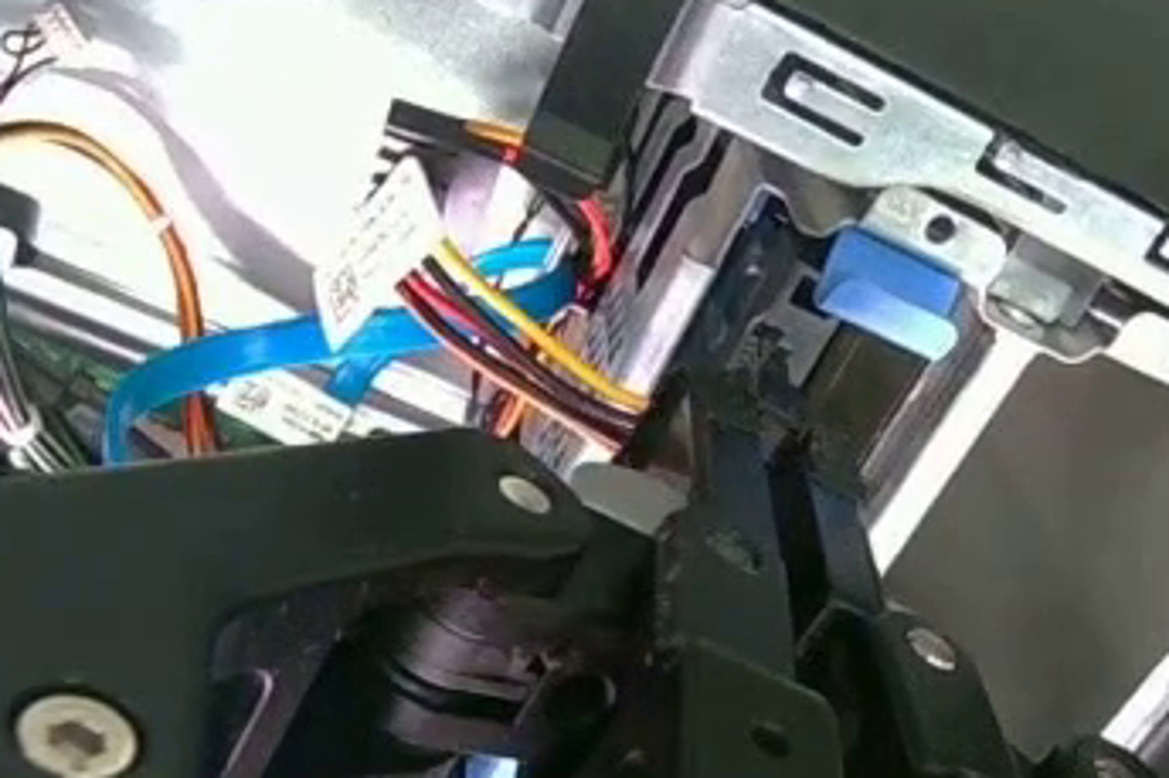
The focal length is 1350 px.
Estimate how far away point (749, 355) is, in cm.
16.6
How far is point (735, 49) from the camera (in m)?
0.13
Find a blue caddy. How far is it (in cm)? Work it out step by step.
Pixel: (881, 293)
Edges: (825, 263), (957, 324)
Span in pixels = √((957 − 825)² + (324 − 263)²) = 145 px
True span ≈ 1.7 cm
Depth = focal length × true span ÷ span in pixels = 1350 × 1.7 ÷ 145 = 15.8 cm
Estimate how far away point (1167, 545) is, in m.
0.21
